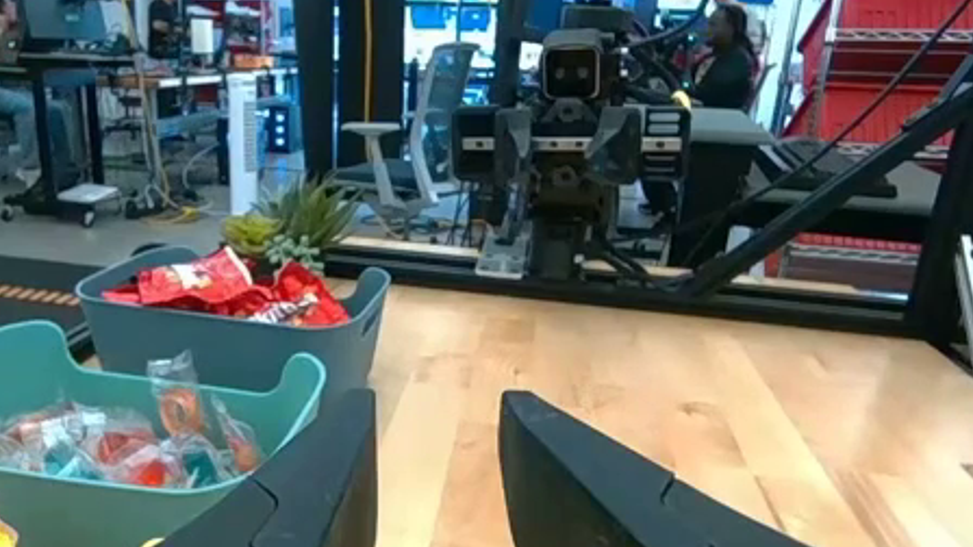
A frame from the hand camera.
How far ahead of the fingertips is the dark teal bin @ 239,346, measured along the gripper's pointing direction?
304 mm
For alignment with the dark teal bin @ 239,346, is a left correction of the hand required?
yes
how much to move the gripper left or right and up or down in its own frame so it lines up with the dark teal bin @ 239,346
left by 103 mm and down by 123 mm
